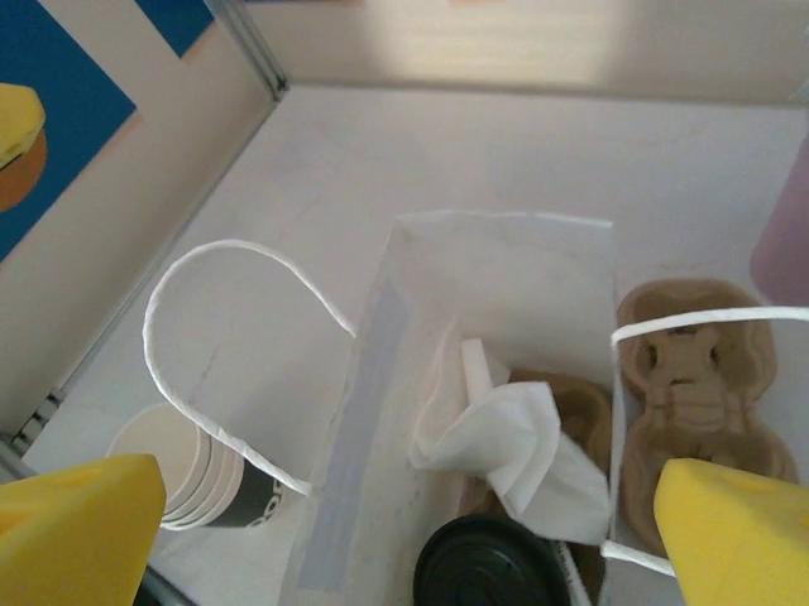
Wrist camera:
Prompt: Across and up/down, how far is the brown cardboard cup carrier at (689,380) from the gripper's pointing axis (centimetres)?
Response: 23.3 cm to the right; 16.7 cm down

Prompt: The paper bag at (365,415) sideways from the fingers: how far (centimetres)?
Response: 2.2 cm to the left

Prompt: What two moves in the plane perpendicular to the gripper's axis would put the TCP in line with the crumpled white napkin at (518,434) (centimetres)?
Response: 6.4 cm to the right; 12.4 cm down

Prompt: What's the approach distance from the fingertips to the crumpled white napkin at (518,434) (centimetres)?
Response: 15.2 cm

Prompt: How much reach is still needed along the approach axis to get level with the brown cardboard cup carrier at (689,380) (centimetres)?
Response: 26.7 cm

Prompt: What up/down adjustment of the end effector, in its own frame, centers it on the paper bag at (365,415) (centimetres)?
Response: 10.1 cm down

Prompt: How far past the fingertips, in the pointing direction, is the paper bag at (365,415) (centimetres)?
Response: 14.1 cm

